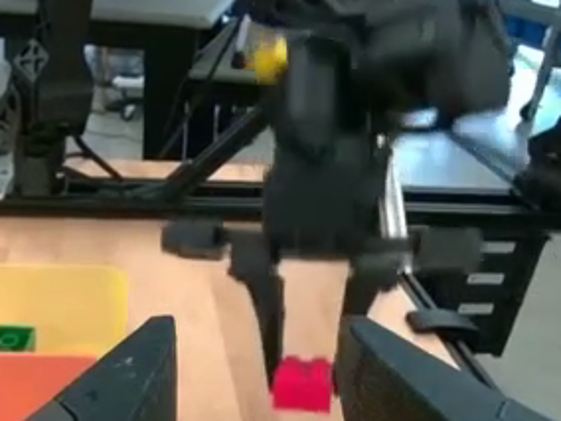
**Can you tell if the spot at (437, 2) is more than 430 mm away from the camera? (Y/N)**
N

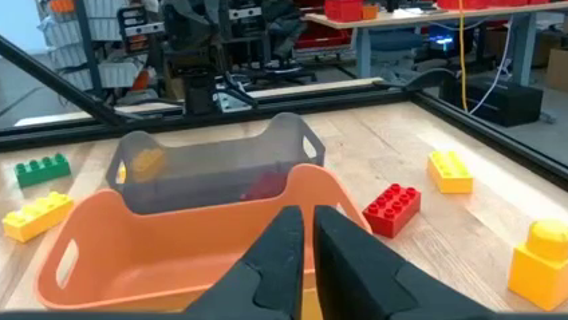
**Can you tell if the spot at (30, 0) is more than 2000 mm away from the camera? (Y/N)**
Y

